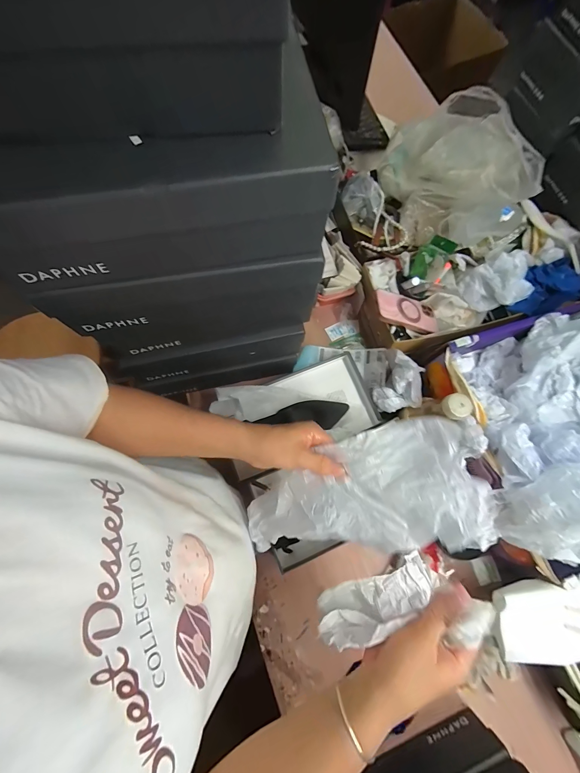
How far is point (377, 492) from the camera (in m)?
0.346
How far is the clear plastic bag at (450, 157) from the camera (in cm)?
62.4
